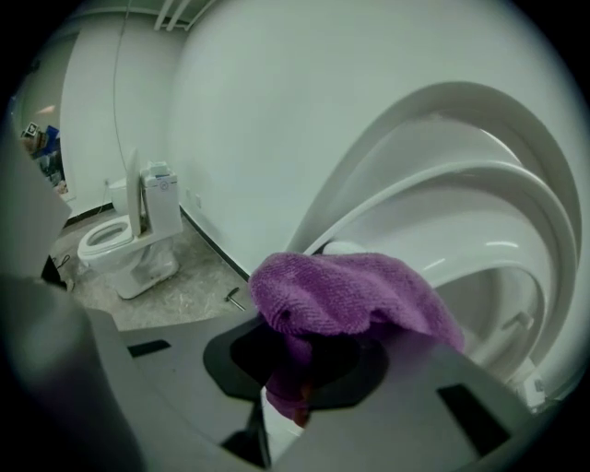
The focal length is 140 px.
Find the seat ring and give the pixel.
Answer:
(522,198)

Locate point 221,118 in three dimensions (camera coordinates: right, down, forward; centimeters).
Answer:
(-42.9, -66.5, 59.8)

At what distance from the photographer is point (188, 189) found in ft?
3.621

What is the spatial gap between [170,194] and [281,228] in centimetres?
60.5

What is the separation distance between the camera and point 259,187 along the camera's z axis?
1.976 feet

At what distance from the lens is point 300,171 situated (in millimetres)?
473

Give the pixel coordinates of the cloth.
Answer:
(355,293)

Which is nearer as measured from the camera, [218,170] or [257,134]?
[257,134]

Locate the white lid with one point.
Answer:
(406, 146)

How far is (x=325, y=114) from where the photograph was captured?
1.164 ft

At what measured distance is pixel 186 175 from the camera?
3.471 feet

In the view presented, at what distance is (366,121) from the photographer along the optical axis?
30.4 centimetres

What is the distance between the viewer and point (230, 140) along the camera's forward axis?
614 millimetres

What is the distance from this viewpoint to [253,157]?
1.849 ft

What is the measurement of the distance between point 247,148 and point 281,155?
21.2cm

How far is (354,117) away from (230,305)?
108.5 cm

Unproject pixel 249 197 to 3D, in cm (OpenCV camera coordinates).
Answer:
(-23.8, -18.7, 66.0)

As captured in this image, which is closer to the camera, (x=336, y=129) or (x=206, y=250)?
(x=336, y=129)

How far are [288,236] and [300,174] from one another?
258mm

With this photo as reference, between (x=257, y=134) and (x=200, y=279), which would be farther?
(x=200, y=279)
